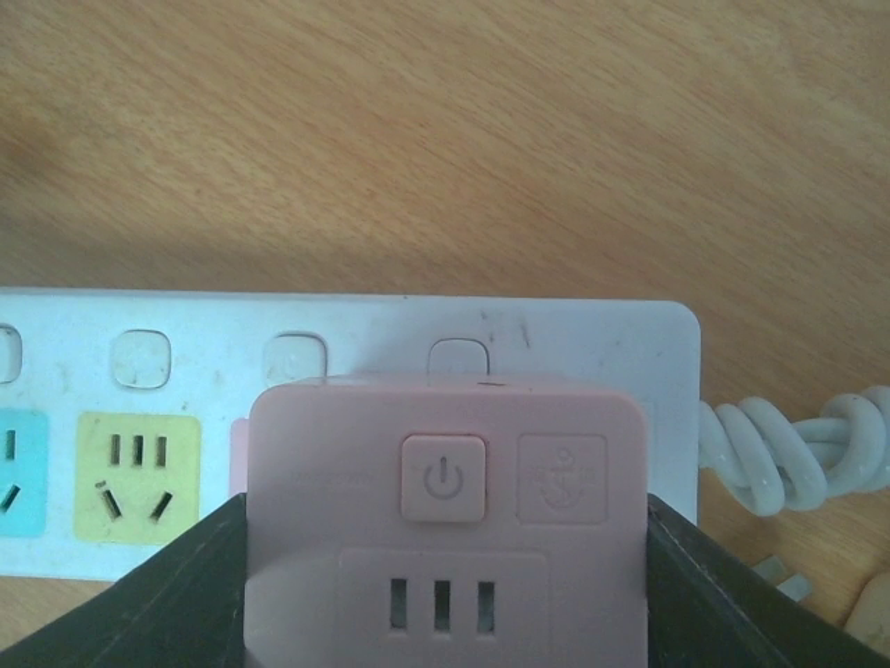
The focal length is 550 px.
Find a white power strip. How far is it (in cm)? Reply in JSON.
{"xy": [143, 379], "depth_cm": 14.3}
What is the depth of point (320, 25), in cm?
17.2
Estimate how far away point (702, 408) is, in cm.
14.5
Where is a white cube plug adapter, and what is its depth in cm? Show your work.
Pixel: (440, 521)
Endpoints: (249, 521), (645, 521)
Size in the image = 645 − 249 = 396 px
Physical size ≈ 5.7 cm
Distance from the camera = focal length × physical size / size in the image = 550 × 5.7 / 396 = 7.9 cm
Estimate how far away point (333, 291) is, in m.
0.17
